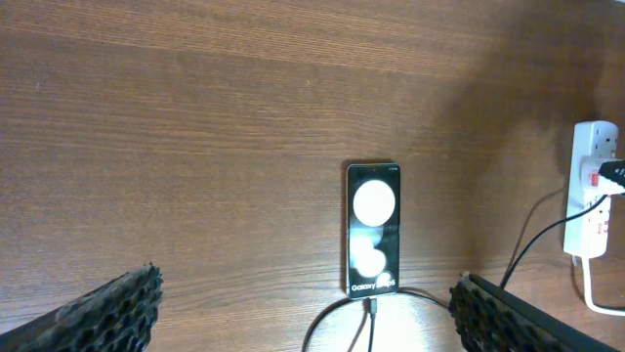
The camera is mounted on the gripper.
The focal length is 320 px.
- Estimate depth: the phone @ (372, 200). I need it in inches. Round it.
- Its depth is about 15in.
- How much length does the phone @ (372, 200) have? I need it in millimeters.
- 162mm end to end.
